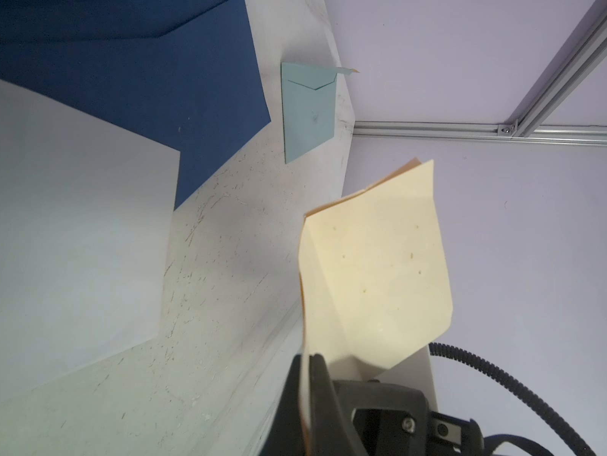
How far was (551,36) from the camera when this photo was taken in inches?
14.89

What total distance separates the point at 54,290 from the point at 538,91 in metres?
0.738

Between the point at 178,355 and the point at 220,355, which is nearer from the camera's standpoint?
the point at 178,355

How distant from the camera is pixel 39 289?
0.125 m

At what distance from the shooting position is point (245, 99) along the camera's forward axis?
0.245 m

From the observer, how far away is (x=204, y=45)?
0.190 m

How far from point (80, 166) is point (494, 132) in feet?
2.533

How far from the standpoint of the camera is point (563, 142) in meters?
0.566

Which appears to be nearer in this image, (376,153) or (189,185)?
(189,185)

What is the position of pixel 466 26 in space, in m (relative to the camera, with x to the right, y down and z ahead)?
(0.258, -0.298, 0.394)

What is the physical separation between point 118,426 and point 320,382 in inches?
7.07

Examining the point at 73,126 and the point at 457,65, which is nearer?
the point at 73,126

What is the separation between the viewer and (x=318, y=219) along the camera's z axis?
0.108 meters

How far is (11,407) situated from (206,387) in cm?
15.6

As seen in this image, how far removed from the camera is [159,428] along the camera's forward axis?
0.209 m

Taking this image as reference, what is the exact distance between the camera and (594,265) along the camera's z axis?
20.56 inches

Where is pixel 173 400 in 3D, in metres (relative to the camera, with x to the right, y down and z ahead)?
(-0.109, 0.136, 0.219)
